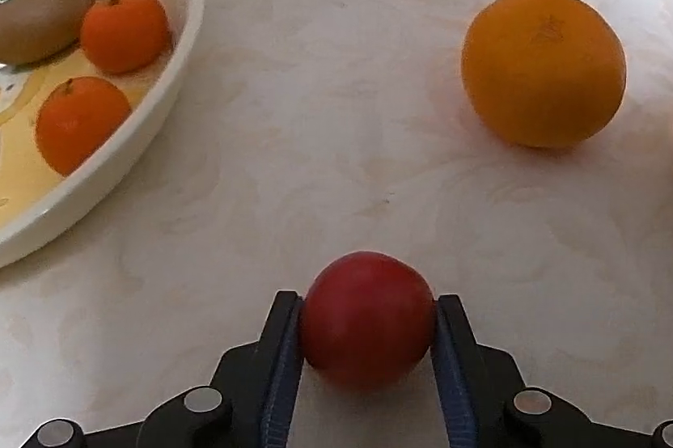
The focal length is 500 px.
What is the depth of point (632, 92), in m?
0.187
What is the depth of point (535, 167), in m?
0.164
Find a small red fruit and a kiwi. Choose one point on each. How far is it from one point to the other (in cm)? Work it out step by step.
Small red fruit: at (370, 308), depth ~ 10.2 cm
Kiwi: at (28, 20), depth ~ 17.9 cm
Gap in the image plane ~ 18.4 cm
Depth gap = 17.9 - 10.2 = 7.7 cm
Distance = sqrt(gap in the image plane**2 + depth gap**2) = sqrt(18.4**2 + 7.7**2) = 19.9 cm
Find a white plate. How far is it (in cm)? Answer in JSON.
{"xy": [145, 122], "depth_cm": 14.1}
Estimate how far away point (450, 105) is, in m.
0.182
